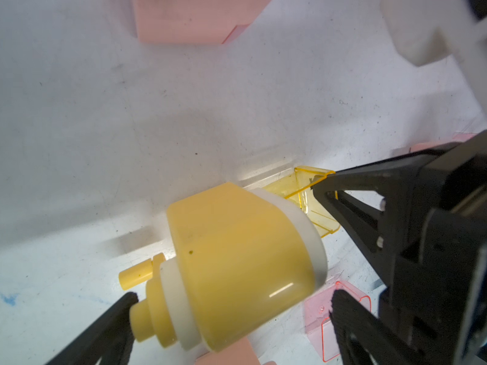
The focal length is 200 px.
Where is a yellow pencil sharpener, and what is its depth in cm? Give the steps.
Pixel: (241, 252)
Edge pixels: (130, 319), (302, 211)
Size in pixels = sqrt((302 - 130)^2 + (319 - 211)^2) = 203 px
Real size ≈ 8.2 cm
Distance = focal length * real size / size in pixels = 200 * 8.2 / 203 = 8.1 cm
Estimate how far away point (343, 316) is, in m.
0.08
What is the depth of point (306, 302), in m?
0.22
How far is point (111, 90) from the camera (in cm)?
11.6
